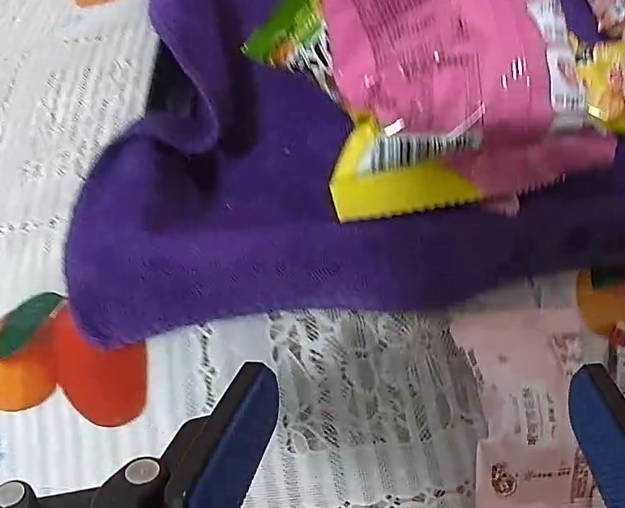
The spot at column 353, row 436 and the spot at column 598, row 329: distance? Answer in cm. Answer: approx. 10.2 centimeters
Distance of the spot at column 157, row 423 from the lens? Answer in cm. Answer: approx. 16.1 centimeters
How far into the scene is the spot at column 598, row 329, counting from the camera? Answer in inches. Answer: approx. 6.6 inches
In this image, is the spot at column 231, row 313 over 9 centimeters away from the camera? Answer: yes
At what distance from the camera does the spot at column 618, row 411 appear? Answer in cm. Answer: approx. 7.9 centimeters
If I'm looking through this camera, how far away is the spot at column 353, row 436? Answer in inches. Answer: approx. 6.3 inches
